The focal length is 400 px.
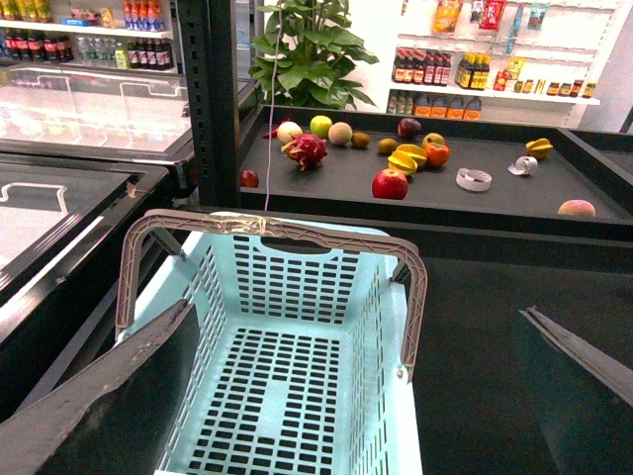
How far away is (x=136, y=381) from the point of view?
0.071 meters

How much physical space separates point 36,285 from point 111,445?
0.550m

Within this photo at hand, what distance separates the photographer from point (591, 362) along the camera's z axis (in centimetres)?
7.6

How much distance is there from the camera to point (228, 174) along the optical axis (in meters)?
0.861

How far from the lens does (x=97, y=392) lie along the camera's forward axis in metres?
0.065

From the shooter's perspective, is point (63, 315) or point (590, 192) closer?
point (63, 315)

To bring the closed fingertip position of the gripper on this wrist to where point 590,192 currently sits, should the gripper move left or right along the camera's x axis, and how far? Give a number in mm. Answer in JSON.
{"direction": "right", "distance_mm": 865}

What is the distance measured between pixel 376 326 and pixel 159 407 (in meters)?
0.444

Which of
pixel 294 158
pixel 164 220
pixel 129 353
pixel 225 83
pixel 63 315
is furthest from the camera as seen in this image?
pixel 294 158

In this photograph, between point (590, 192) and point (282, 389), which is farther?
point (590, 192)

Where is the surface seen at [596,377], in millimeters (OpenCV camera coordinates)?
(52, 25, 73)

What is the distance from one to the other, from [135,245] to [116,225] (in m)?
0.306

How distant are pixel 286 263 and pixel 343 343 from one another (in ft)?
0.539

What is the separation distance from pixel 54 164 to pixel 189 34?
422mm

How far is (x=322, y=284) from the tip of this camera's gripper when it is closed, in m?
0.535

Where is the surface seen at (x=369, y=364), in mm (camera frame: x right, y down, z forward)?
(67, 153, 494)

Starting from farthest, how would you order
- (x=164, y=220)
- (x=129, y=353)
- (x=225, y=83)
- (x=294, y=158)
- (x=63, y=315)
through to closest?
(x=294, y=158), (x=225, y=83), (x=63, y=315), (x=164, y=220), (x=129, y=353)

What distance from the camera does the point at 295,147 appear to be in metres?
1.188

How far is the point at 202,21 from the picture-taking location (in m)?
0.666

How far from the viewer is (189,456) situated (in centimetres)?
47.8

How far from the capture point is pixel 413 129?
59.13 inches

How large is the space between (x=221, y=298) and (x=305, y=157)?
0.672 m

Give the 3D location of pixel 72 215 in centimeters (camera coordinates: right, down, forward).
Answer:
(-40.8, -4.6, 65.7)

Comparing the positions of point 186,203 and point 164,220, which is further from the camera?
point 186,203

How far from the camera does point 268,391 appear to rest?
0.565m

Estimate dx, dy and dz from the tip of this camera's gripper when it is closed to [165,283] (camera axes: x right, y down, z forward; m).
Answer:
(-0.184, 0.029, 0.352)

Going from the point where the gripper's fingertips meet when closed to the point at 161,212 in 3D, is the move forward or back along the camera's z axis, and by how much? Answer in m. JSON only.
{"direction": "forward", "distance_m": 0.270}
